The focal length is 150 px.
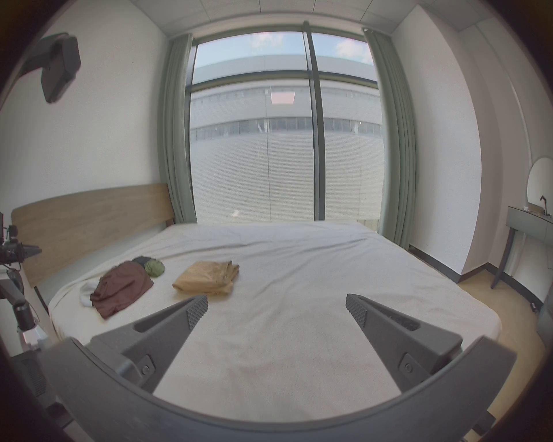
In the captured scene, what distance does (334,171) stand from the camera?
1.406 metres

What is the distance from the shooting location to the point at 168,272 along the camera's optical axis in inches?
24.88

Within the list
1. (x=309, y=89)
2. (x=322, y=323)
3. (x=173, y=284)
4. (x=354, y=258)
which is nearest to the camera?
(x=322, y=323)

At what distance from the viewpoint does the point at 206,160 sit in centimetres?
149.4

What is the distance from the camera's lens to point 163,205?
1.333m

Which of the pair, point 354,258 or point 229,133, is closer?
point 354,258

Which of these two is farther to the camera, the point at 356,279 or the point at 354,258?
the point at 354,258

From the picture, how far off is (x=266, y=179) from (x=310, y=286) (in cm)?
123.5

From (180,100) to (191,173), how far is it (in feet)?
2.756

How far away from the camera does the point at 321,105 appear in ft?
4.019

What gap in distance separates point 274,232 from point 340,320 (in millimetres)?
858

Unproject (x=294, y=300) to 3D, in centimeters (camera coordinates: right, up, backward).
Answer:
(6.4, -26.7, -46.9)

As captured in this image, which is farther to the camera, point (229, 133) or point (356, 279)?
point (229, 133)

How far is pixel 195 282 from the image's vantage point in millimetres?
490

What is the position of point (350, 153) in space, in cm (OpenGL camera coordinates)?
(75.8, 69.3, -135.1)

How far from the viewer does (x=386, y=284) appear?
0.482 meters

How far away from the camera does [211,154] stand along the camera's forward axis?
1482 mm

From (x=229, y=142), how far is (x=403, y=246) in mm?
2251

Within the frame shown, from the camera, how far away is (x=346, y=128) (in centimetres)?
129.8

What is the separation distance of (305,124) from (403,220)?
4.864ft

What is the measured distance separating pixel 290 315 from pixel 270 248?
50.6cm

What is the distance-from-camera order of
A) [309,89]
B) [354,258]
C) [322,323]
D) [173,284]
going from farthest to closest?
1. [309,89]
2. [354,258]
3. [173,284]
4. [322,323]

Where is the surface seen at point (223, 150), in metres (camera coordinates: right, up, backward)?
(-0.571, 0.769, -1.473)
